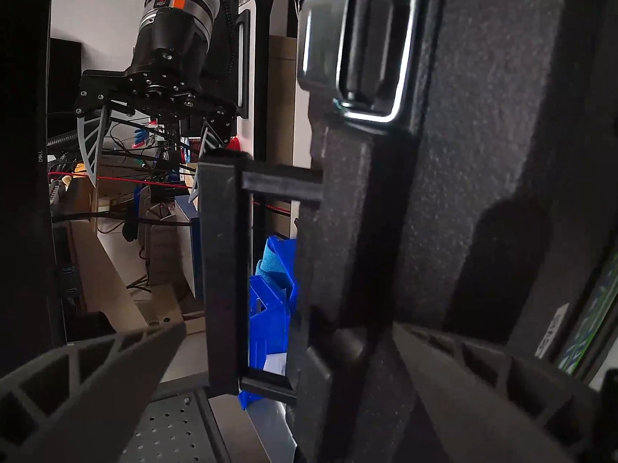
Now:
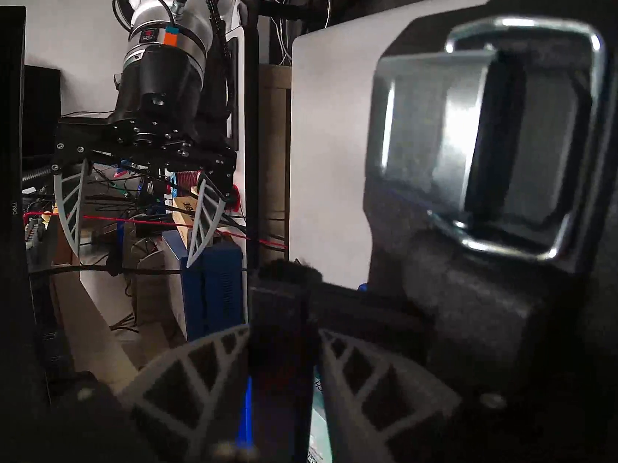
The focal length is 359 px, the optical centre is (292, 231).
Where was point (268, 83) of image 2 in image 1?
[278, 53]
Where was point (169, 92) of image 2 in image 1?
[176, 48]
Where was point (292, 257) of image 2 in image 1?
[293, 218]
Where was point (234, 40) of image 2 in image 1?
[246, 11]
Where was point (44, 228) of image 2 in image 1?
[65, 189]
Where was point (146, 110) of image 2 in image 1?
[157, 64]
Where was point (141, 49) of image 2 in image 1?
[154, 12]
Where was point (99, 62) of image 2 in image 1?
[117, 39]
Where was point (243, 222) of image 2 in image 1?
hidden
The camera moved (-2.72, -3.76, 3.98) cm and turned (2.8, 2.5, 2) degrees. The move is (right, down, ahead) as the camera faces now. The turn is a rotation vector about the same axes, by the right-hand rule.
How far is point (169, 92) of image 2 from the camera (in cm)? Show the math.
Match in image 1: (176, 48)
Lens distortion: too large to triangulate
Depth by eye ≈ 24.7 cm
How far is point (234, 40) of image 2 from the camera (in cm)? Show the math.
Match in image 1: (246, 11)
Lens distortion: too large to triangulate
Depth by eye ≈ 69.1 cm
